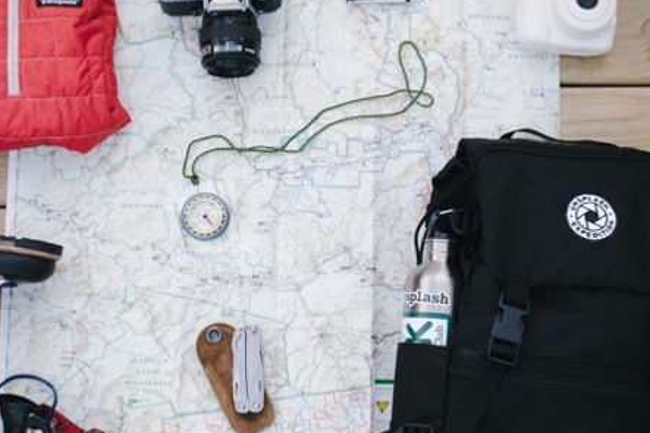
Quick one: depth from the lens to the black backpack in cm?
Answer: 110.0 cm
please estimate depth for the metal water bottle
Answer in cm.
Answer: 113.8 cm
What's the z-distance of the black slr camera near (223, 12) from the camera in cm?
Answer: 118.6 cm
